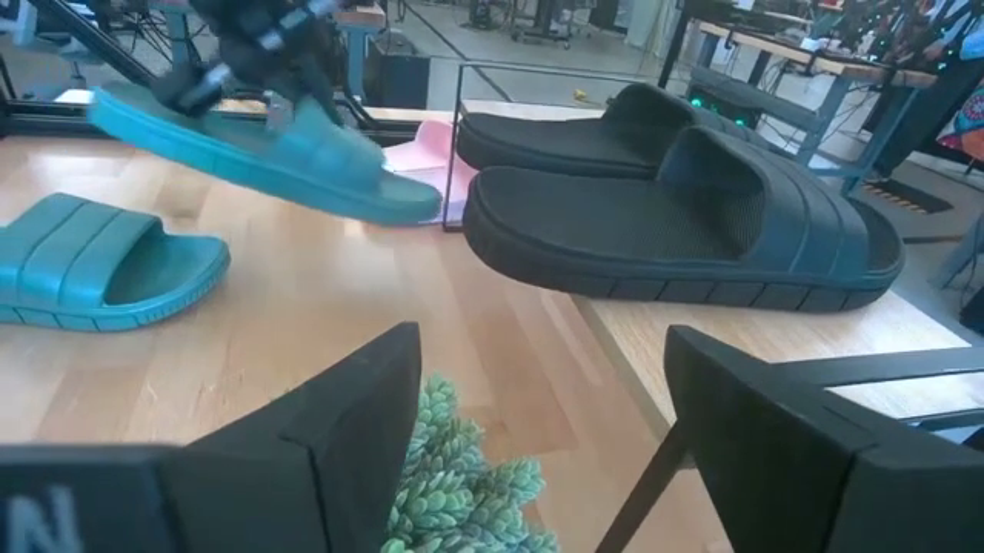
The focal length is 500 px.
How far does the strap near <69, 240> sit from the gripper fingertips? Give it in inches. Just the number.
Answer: 15.9
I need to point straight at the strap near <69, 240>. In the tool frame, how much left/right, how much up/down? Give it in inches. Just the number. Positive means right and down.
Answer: [-12.4, 1.8]
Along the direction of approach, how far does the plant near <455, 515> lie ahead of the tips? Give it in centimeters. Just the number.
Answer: 3.1
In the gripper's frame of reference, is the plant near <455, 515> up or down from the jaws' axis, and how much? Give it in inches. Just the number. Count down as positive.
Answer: 3.0
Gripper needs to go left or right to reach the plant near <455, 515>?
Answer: left
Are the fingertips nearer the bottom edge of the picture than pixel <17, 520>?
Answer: no
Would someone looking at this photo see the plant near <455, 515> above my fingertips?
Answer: no
